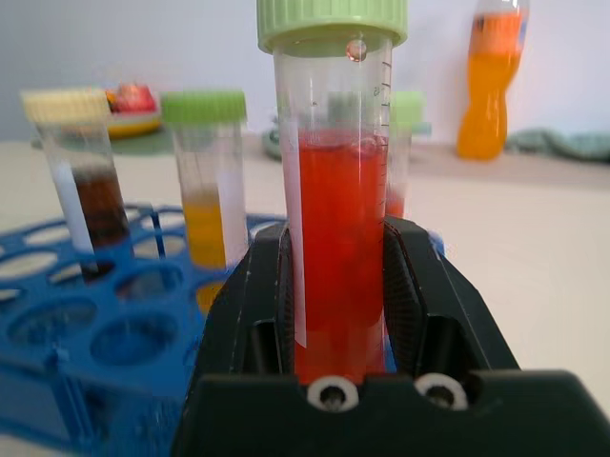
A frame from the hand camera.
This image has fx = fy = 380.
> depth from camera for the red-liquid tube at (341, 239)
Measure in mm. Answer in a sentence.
Measured from the camera, the red-liquid tube at (341, 239) is 87 millimetres away.
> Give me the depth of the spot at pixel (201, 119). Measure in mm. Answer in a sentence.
The camera is separated from the spot at pixel (201, 119) by 146 millimetres.
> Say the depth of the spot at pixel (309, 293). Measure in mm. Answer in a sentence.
In camera coordinates, the spot at pixel (309, 293) has a depth of 93 millimetres.
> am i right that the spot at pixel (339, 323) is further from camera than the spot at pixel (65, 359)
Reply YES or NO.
NO
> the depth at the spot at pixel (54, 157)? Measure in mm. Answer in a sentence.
Looking through the camera, the spot at pixel (54, 157) is about 198 millimetres away.
